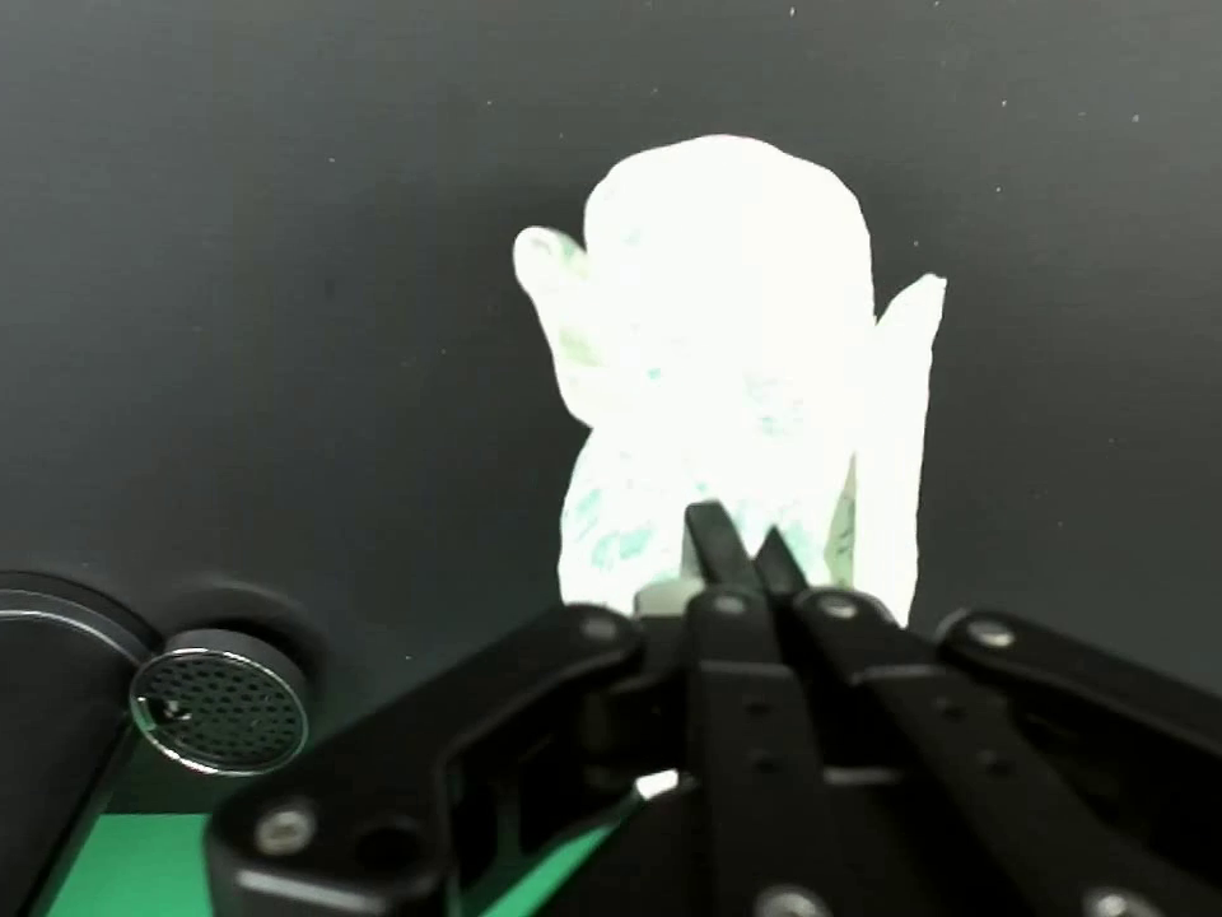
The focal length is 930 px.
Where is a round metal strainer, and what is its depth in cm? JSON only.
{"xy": [219, 702], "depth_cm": 48.4}
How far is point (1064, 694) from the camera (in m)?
0.109
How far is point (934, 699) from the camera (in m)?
0.099
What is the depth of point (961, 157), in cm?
35.4
